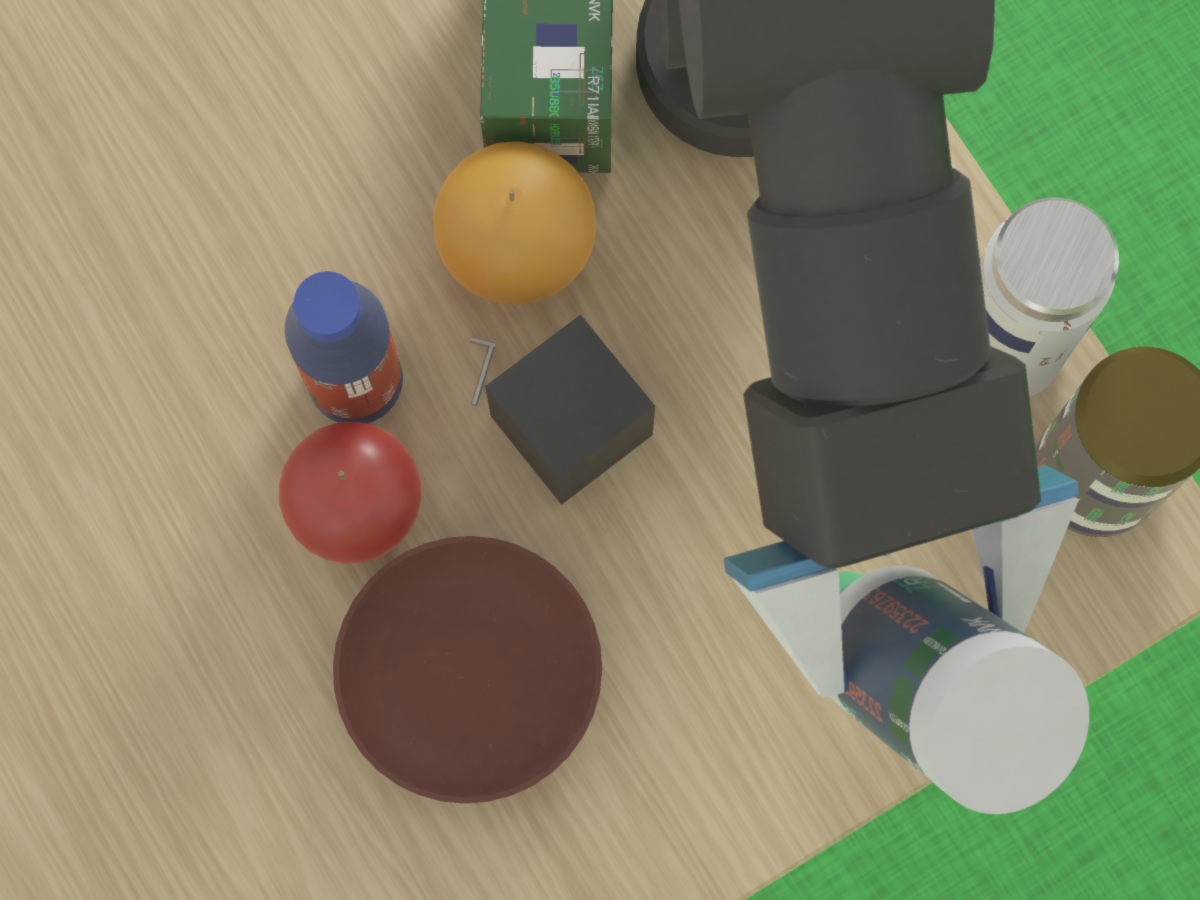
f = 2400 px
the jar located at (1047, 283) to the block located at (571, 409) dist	9 inches
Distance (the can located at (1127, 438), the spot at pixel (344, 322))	14 inches
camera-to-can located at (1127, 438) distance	43 inches
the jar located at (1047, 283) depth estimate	42 inches
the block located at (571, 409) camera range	45 inches
